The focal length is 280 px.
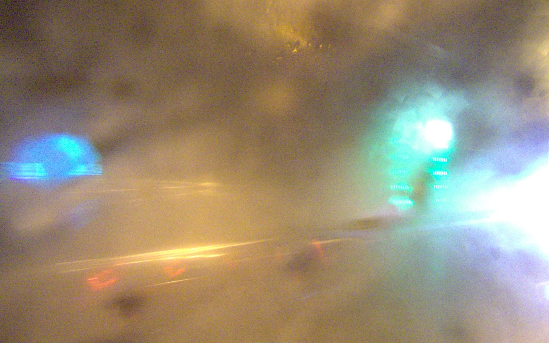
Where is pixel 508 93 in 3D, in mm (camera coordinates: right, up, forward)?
(9489, 3160, 11521)

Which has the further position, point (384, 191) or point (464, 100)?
point (464, 100)

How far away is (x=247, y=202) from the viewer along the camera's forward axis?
2081 mm

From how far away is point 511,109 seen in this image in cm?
1274

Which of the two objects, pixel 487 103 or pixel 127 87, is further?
pixel 487 103

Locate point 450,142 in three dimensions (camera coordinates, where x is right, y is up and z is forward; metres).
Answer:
(20.33, 3.45, 32.89)

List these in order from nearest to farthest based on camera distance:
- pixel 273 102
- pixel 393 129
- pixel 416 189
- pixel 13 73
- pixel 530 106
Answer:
pixel 13 73
pixel 273 102
pixel 393 129
pixel 416 189
pixel 530 106

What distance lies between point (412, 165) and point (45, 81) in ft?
34.9

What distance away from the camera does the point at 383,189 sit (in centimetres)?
935

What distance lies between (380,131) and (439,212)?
149 inches

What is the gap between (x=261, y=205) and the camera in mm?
2039

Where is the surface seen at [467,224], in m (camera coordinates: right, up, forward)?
(5.90, -1.50, 8.70)

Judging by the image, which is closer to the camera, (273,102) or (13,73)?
(13,73)

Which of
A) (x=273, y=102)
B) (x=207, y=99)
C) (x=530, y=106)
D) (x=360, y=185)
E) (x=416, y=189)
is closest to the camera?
(x=207, y=99)

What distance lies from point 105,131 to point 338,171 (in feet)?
19.5

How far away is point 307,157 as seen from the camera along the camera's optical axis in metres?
7.74

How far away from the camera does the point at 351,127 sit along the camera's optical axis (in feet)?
27.9

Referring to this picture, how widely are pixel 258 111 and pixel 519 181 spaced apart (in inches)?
613

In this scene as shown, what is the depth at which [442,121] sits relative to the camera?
1010 centimetres

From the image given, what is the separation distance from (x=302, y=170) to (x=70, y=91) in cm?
529

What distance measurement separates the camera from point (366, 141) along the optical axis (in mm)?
8949

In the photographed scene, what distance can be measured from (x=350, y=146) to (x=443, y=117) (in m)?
4.73

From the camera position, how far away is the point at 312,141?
25.8 ft
